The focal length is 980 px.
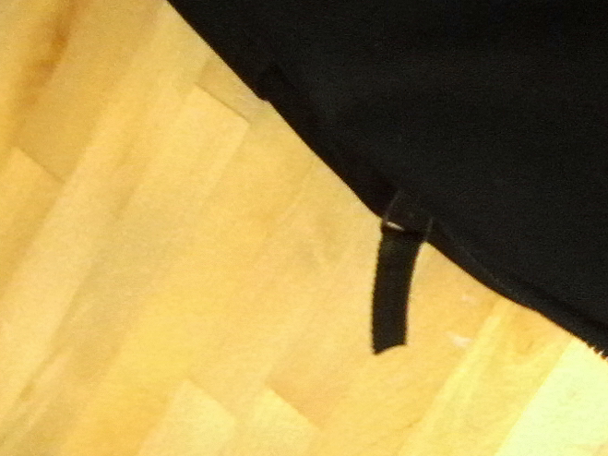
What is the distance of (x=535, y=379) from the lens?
1.060 ft

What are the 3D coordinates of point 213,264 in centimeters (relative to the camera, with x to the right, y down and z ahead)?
(-3.2, 1.4, 37.8)

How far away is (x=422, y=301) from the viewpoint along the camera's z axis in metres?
0.341

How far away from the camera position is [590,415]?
0.315 m

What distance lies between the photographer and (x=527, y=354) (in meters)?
0.324

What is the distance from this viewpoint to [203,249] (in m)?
0.380

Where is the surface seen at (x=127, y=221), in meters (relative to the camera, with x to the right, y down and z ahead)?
(-0.066, -0.003, 0.394)

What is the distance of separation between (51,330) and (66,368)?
0.054 ft

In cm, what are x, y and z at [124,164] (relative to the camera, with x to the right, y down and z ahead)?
(-6.7, -2.5, 39.4)

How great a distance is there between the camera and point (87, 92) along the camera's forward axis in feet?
1.316

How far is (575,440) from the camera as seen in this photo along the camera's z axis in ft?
1.041

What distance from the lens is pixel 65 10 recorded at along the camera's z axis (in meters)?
0.405

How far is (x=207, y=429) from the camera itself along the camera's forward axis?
0.380 metres

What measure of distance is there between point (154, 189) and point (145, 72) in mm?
45
